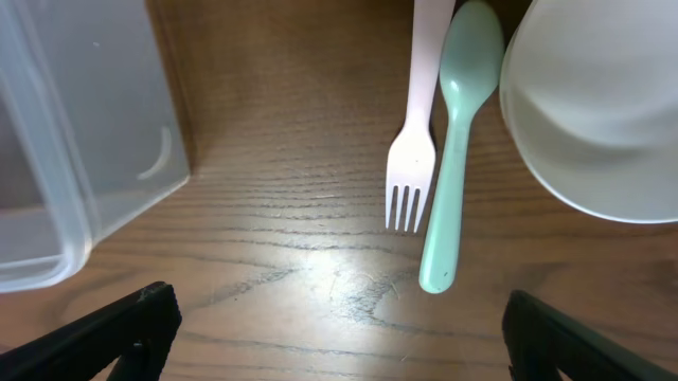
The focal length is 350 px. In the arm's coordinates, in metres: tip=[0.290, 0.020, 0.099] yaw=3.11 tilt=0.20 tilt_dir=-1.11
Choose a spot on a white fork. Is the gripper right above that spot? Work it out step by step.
White fork: at (410, 164)
Spot straight below the gripper: (354, 201)
Error right in the image ≈ 0.030 m
Error up in the image ≈ 0.024 m
Image right, in the arm's axes = (cos(yaw), sin(yaw)) = (cos(3.11), sin(3.11)) = (-1.000, 0.032)
Image up, in the arm's axes = (-sin(yaw), cos(yaw)) = (-0.032, -1.000)
Move = error right * image right + error up * image up = 0.030 * (-1.000, 0.032) + 0.024 * (-0.032, -1.000) = (-0.031, -0.023) m
Target = tip + move = (0.290, 0.020) + (-0.031, -0.023) = (0.259, -0.003) m
Distance to move = sqrt((-0.031)^2 + (-0.023)^2) = 0.039 m
Lined up (within 0.02 m)? 0.039 >= 0.02, so no
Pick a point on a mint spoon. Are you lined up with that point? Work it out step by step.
Mint spoon: at (474, 41)
Spot straight below the gripper: (354, 201)
Error right in the image ≈ 0.058 m
Error up in the image ≈ 0.087 m
Image right, in the arm's axes = (cos(yaw), sin(yaw)) = (cos(3.11), sin(3.11)) = (-1.000, 0.032)
Image up, in the arm's axes = (-sin(yaw), cos(yaw)) = (-0.032, -1.000)
Move = error right * image right + error up * image up = 0.058 * (-1.000, 0.032) + 0.087 * (-0.032, -1.000) = (-0.061, -0.085) m
Target = tip + move = (0.290, 0.020) + (-0.061, -0.085) = (0.229, -0.065) m
Distance to move = sqrt((-0.061)^2 + (-0.085)^2) = 0.105 m
Lined up (within 0.02 m)? 0.105 >= 0.02, so no
